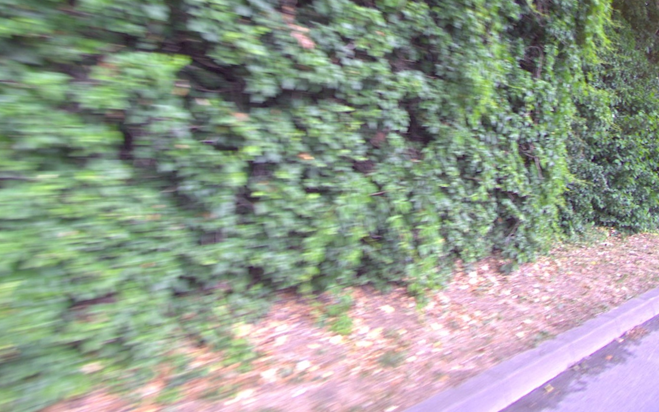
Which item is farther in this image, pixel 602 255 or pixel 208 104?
pixel 602 255

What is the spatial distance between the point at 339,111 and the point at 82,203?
1859 millimetres

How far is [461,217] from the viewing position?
492 centimetres

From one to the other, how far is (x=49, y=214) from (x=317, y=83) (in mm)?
1762

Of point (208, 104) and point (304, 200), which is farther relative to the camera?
point (304, 200)

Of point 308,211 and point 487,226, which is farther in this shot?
point 487,226

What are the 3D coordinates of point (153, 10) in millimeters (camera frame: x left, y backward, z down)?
(892, -2377, -953)

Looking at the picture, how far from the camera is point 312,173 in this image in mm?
3421

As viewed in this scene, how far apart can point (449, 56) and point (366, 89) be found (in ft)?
3.59

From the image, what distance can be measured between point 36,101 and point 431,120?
2832 mm

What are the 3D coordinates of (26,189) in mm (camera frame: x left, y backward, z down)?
(1337, -2103, -71)

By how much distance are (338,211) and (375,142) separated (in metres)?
0.82

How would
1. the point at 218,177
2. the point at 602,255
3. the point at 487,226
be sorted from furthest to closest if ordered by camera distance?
the point at 602,255 → the point at 487,226 → the point at 218,177

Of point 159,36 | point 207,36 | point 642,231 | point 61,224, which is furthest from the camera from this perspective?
point 642,231

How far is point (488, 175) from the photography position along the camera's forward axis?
4.82m

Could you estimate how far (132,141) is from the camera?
97.7 inches

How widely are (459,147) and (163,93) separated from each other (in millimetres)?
2731

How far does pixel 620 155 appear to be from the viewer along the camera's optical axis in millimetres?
8916

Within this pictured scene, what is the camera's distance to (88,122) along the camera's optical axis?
232 centimetres

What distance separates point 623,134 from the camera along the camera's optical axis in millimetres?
8902

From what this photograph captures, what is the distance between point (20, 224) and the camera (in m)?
2.17

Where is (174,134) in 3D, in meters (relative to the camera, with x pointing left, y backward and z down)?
(0.93, -2.88, -0.42)

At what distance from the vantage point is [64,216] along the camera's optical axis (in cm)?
227
